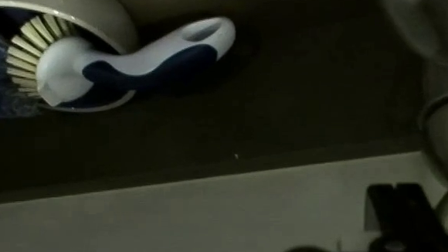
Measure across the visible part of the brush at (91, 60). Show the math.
Physical size ≈ 14.2 cm
Edges: (6, 59), (215, 62)
Apparent size = √((215 − 6)² + (62 − 59)²) = 209 px
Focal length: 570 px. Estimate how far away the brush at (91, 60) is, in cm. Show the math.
Depth = focal length × physical size / apparent size = 570 × 14.2 / 209 = 38.7 cm
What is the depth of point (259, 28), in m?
0.43
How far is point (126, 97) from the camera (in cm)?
45.0
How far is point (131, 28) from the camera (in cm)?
41.1
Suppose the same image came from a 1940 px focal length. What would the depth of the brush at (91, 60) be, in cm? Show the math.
Depth = focal length × physical size / apparent size = 1940 × 14.2 / 209 = 131.8 cm
